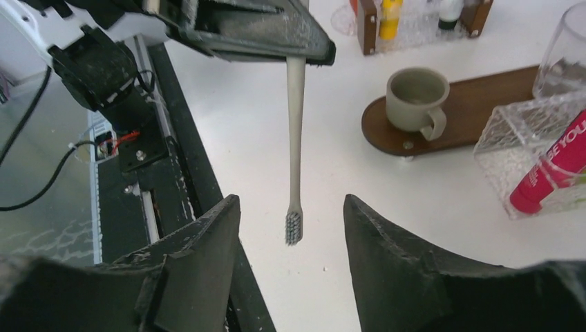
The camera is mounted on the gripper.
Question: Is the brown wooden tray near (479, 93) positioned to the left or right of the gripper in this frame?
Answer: Right, no doubt.

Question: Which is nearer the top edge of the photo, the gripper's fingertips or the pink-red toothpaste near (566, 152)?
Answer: The pink-red toothpaste near (566, 152) is closer to the top edge than the gripper's fingertips.

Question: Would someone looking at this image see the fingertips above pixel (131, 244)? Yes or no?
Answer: Yes.

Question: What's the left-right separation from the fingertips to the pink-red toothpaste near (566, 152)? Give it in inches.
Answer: Just about 8.8 inches right.

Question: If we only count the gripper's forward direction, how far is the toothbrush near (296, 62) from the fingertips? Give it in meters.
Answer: The toothbrush near (296, 62): 0.078 meters.

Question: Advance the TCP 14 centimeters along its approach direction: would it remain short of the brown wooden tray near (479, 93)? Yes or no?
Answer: Yes

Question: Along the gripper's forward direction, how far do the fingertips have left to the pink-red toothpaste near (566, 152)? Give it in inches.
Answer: Approximately 3.1 inches.

